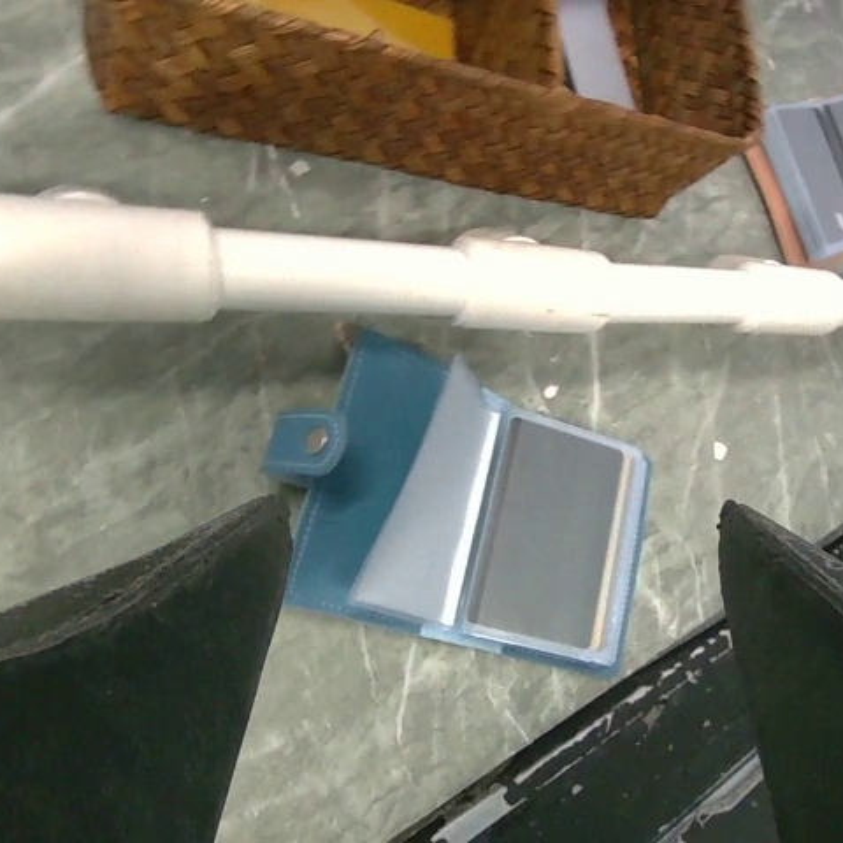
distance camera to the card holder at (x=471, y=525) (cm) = 30
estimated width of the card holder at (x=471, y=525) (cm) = 10
